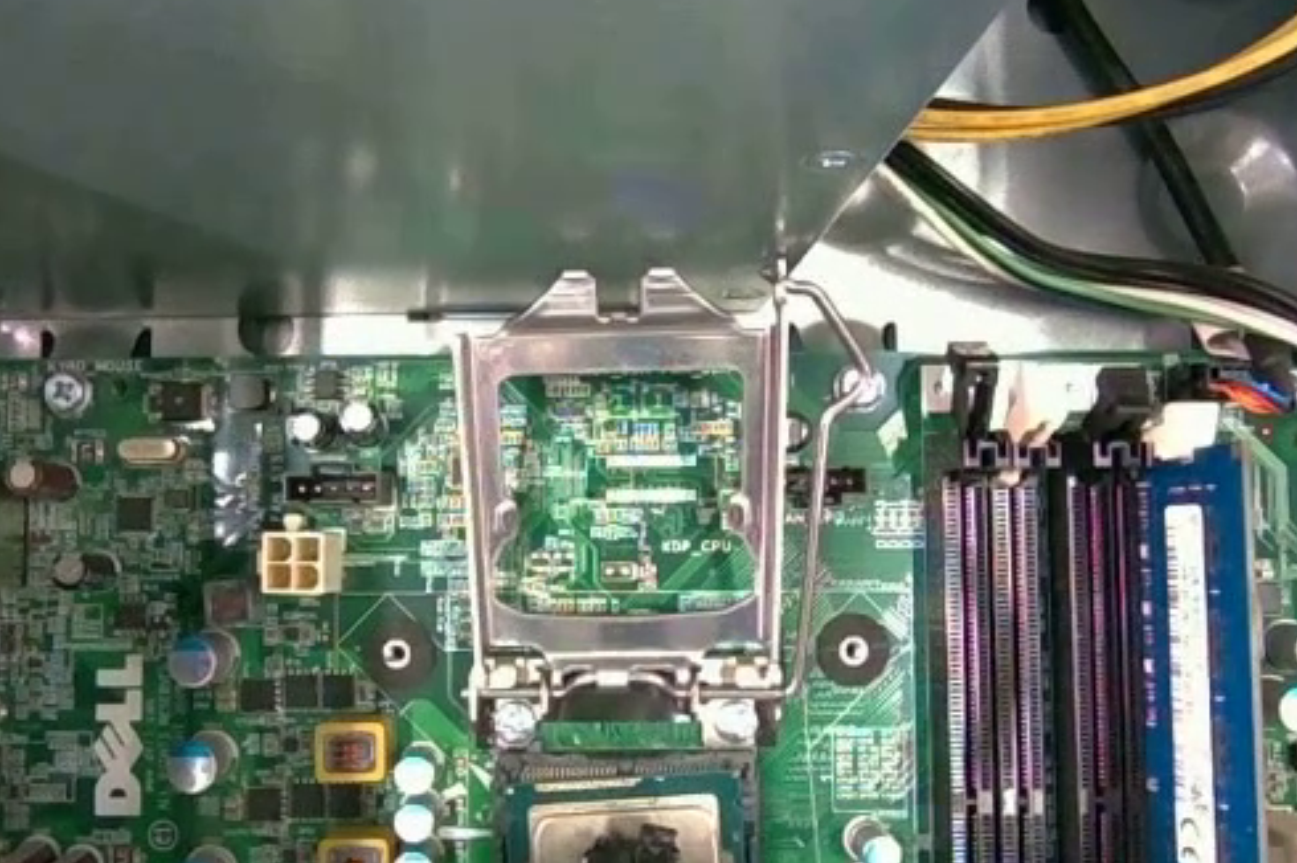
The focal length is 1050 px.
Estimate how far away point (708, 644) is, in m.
0.168
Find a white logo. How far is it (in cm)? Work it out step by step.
Position in the image: (117, 745)
Edge pixels: (117, 671), (117, 816)
Span in the image = 816 - 671 = 145 px
Actual span ~ 2.4 cm
Distance from the camera = focal length * actual span / span in the image = 1050 * 2.4 / 145 = 17.4 cm
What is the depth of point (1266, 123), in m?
0.189
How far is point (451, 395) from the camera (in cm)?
17.6
